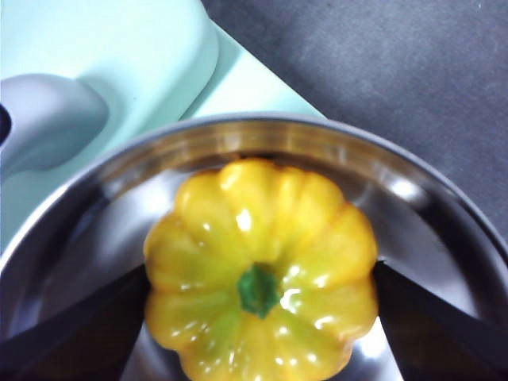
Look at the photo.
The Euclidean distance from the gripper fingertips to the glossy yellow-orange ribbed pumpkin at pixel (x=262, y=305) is 3.2 cm.
